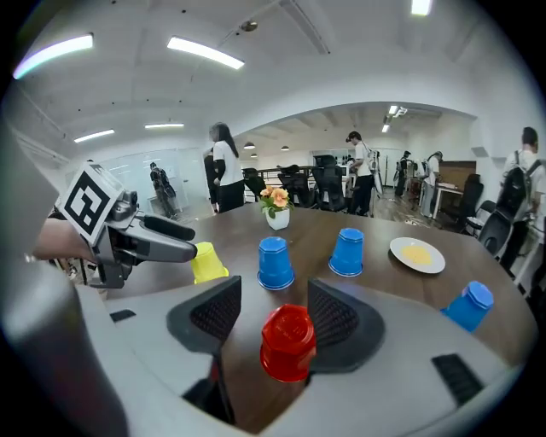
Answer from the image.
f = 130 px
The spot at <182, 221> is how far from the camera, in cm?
That's 298.4 cm.
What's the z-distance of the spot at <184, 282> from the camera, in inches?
It's about 9.0 in away.
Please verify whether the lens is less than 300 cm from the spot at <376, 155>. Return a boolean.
True
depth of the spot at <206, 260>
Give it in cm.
20.6 cm or so.
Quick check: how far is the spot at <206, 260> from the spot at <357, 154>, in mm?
~2397 mm
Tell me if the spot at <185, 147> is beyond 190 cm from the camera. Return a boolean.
True
